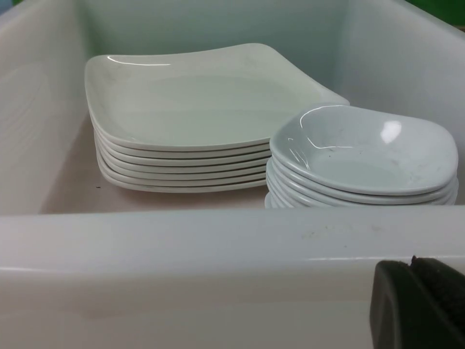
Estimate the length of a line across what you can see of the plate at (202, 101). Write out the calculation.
Physical span ≈ 23.5 cm
Edges: (89, 108), (328, 89)
Apparent span = √((328 − 89)² + (108 − 89)²) = 240 px
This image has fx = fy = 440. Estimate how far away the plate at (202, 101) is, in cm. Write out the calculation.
Distance = focal length × physical span ÷ apparent span = 440 × 23.5 ÷ 240 = 43.1 cm
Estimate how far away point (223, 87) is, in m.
0.486
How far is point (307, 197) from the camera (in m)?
0.279
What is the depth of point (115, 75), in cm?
48.1
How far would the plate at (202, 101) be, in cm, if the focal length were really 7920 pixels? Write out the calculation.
Distance = focal length × physical span ÷ apparent span = 7920 × 23.5 ÷ 240 = 775.5 cm
